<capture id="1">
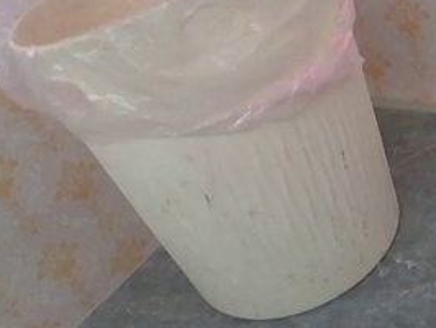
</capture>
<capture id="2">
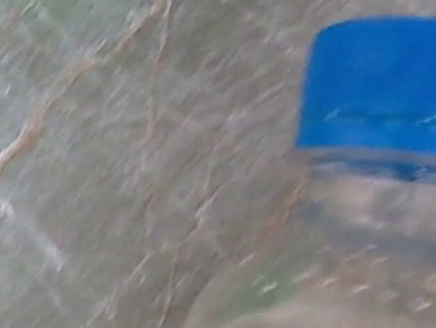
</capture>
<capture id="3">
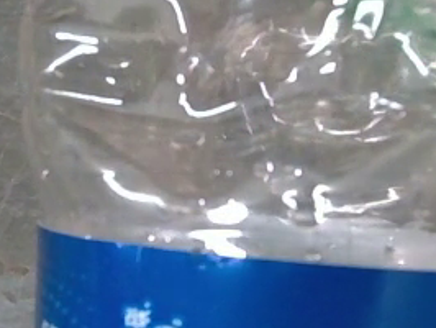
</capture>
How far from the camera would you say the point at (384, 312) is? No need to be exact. about 5cm
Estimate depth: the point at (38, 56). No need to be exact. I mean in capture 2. about 14cm
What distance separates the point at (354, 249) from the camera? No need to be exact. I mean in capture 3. about 5cm
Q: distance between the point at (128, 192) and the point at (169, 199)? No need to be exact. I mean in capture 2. about 1cm
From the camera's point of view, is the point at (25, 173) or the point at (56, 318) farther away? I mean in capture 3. the point at (25, 173)
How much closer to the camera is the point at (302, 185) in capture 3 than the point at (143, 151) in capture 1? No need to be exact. 41cm
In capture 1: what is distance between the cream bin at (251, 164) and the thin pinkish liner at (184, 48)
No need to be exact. about 10cm
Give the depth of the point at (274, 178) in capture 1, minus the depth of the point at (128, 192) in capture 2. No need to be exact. 34cm
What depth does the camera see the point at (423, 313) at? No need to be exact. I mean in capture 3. about 5cm
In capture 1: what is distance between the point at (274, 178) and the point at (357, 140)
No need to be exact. about 8cm
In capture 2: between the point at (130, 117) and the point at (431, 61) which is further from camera the point at (130, 117)
